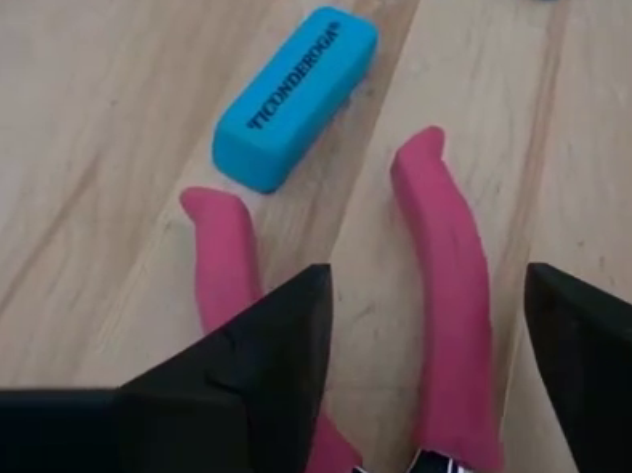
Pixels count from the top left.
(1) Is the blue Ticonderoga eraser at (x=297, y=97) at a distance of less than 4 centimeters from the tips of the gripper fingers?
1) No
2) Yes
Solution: 1
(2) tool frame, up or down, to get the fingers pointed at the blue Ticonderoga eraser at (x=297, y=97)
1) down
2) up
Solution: 2
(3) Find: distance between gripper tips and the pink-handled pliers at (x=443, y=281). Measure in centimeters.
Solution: 0.6 centimeters
